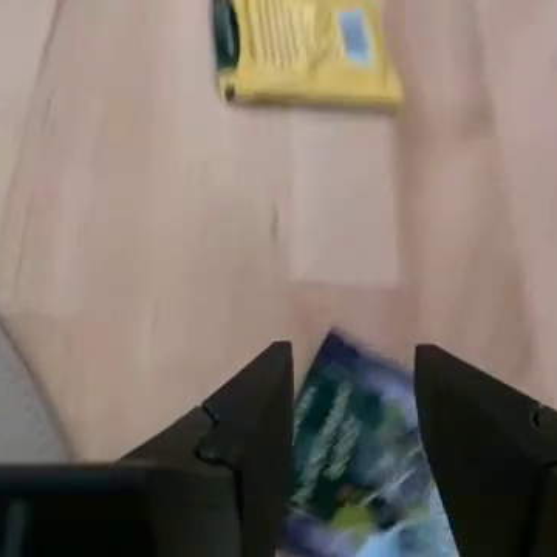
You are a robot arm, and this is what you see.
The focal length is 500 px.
fingers-to-yellow packet near <300, 47> vertical offset, gripper frame - 8 centimetres up.
the yellow packet near <300, 47> L/R of the gripper - Left.
the yellow packet near <300, 47> forward distance from tips along the tool axis - 13 centimetres.
